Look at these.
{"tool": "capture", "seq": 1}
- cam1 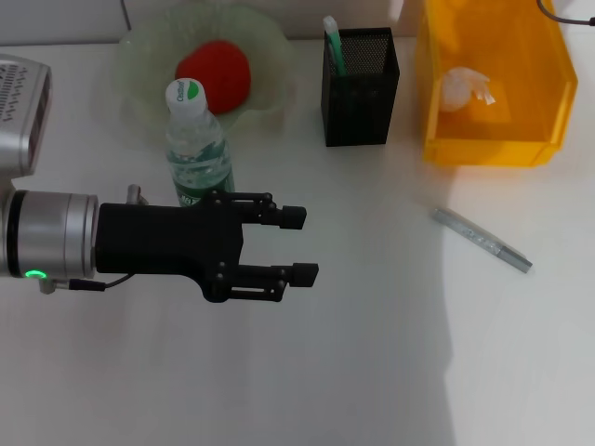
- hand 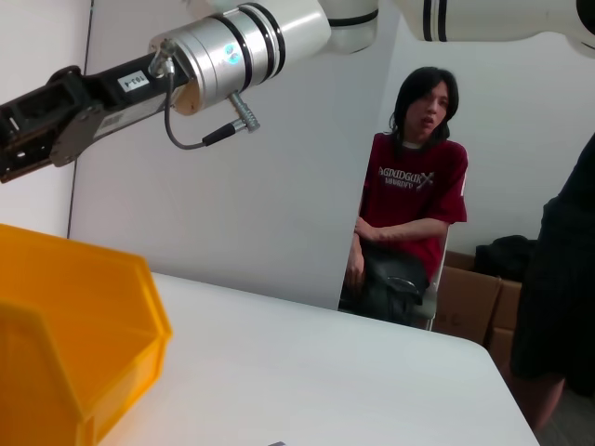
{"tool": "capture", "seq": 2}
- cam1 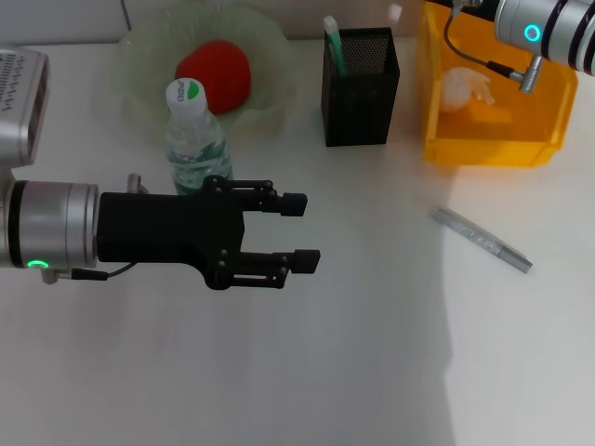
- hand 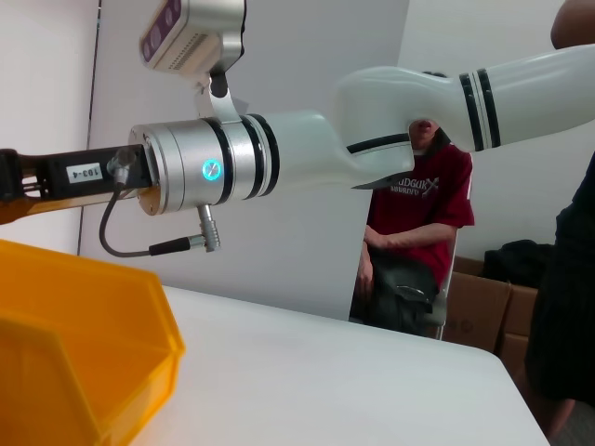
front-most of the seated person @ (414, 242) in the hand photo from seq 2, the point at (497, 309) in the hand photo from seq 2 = the seated person @ (414, 242) in the hand photo from seq 2
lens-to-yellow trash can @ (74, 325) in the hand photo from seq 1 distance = 47.0 centimeters
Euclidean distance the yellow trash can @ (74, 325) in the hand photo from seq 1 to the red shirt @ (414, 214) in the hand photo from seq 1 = 178.4 centimeters
